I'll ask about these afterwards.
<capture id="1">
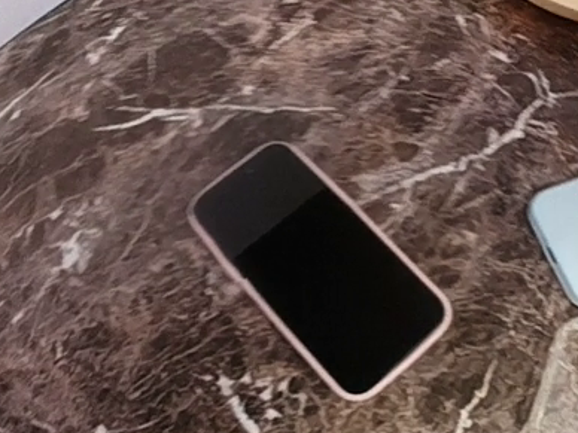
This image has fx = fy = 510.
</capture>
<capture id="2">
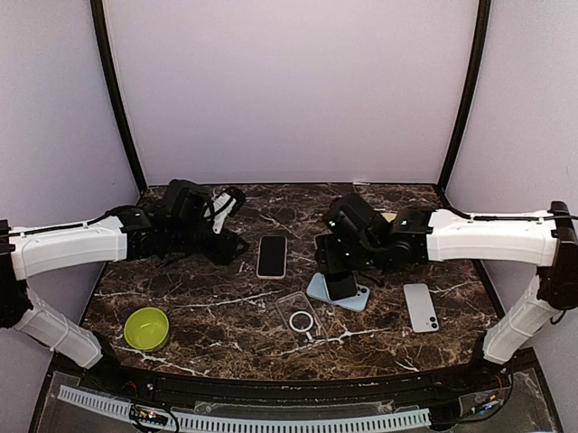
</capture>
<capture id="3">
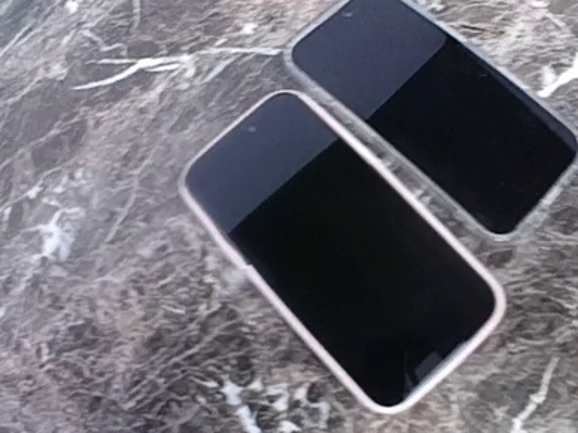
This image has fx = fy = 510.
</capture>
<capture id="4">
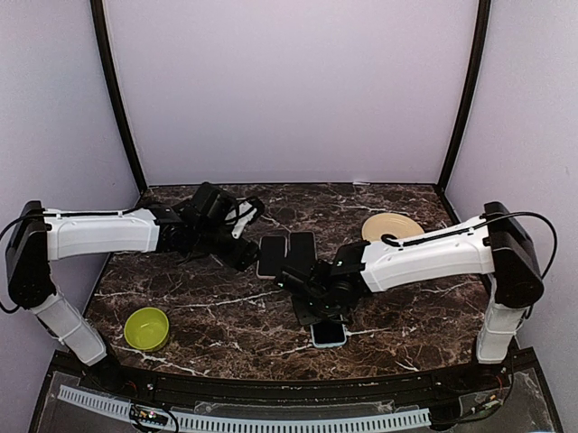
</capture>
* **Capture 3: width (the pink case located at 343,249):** 8 centimeters
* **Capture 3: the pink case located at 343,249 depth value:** 22 centimeters
